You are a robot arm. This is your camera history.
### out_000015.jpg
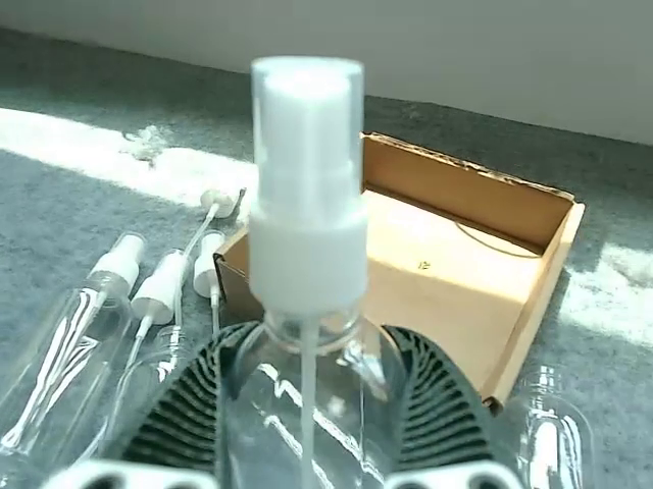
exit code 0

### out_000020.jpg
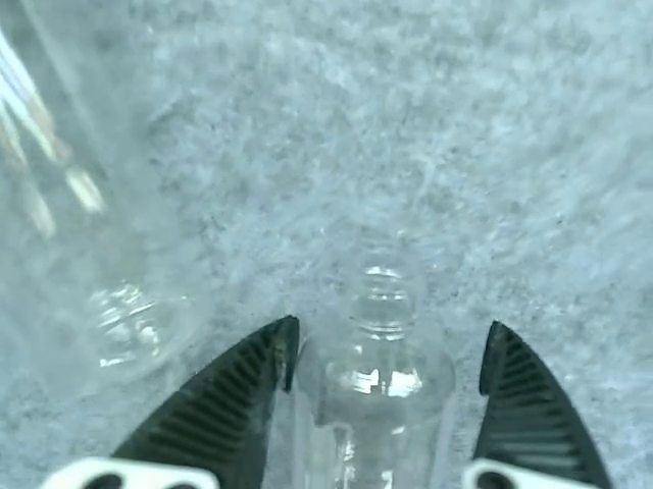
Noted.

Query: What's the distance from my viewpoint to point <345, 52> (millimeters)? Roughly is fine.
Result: 109
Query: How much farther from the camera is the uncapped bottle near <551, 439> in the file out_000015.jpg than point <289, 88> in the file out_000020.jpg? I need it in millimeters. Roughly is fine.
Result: 101
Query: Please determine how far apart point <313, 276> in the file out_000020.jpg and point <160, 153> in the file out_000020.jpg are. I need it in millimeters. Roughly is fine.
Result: 51
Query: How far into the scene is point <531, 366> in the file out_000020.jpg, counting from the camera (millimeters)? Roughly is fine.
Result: 102
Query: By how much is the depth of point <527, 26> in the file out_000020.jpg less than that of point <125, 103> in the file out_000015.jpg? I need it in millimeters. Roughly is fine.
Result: 333
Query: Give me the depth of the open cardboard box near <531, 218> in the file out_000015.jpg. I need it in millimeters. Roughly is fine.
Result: 295
